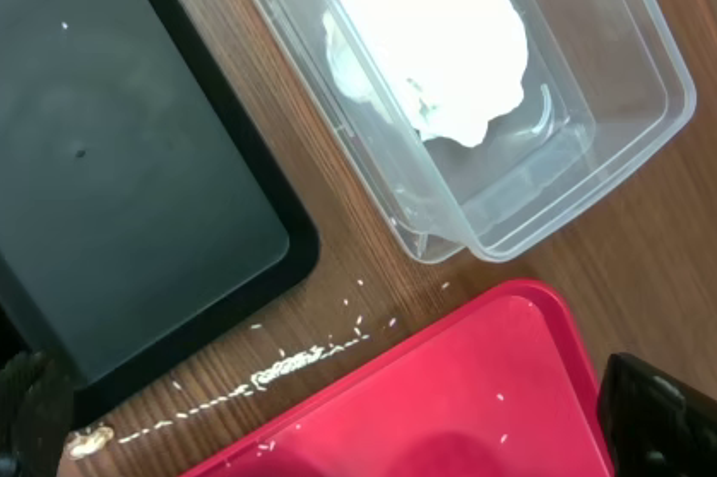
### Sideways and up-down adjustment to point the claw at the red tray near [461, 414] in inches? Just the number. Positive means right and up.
[3.7, -10.1]

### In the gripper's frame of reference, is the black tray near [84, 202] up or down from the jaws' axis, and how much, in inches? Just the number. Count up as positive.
-3.3

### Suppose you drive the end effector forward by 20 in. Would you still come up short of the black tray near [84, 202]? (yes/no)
No

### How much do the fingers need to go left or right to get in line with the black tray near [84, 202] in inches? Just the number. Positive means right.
-5.9

